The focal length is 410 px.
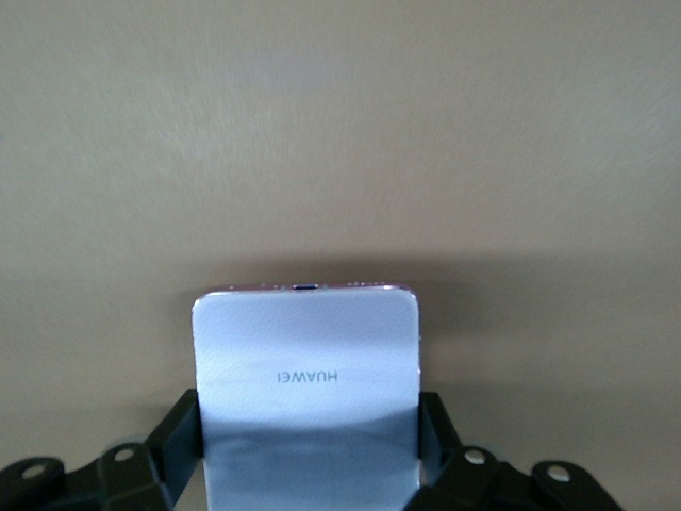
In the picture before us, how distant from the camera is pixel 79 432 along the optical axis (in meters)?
0.150

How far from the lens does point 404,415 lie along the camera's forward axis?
131mm

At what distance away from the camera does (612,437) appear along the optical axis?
0.166 meters

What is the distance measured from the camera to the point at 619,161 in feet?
0.502

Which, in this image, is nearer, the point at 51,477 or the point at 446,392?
the point at 51,477

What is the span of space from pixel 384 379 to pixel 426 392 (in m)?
0.028

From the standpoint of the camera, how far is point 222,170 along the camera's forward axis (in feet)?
0.470

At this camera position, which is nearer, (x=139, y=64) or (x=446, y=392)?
(x=139, y=64)

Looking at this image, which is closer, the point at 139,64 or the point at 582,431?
the point at 139,64

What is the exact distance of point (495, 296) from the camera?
0.156 meters

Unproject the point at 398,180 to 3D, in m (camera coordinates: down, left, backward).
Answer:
(-0.028, -0.020, -0.148)

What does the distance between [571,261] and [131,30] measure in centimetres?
17.7

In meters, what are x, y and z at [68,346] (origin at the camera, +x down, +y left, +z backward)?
(0.032, 0.099, -0.146)

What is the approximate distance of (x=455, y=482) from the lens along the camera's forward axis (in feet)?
0.322

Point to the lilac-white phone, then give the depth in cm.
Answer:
[306, 372], 12.8 cm

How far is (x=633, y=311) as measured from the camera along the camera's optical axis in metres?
0.160

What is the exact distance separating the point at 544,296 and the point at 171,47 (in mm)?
161

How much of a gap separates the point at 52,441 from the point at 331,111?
6.18 inches
